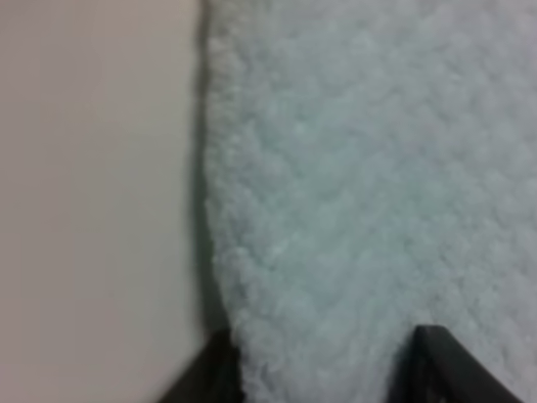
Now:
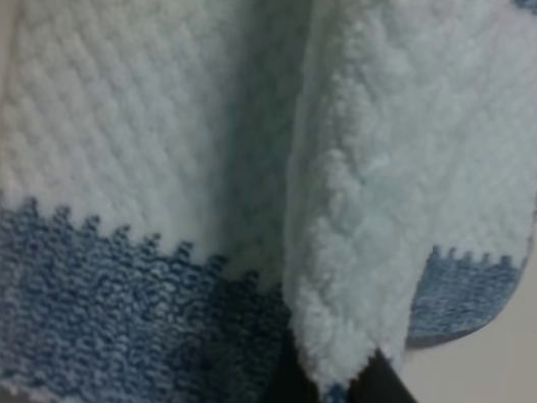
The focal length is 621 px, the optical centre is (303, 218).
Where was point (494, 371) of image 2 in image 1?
out of view
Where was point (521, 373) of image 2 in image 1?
out of view
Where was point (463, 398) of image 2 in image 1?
out of view
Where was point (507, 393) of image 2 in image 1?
out of view
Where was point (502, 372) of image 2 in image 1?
out of view
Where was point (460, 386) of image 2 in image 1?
out of view
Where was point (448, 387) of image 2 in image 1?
out of view
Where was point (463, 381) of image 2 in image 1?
out of view
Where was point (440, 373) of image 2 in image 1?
out of view
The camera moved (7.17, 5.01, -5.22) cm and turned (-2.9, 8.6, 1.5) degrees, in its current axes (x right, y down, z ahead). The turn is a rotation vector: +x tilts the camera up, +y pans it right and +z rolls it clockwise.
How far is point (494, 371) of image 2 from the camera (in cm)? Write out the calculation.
Match in image 1: out of view, so can't triangulate
Depth ≈ 27.2 cm
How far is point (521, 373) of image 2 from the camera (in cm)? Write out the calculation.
Match in image 1: out of view, so can't triangulate
Depth ≈ 28.0 cm
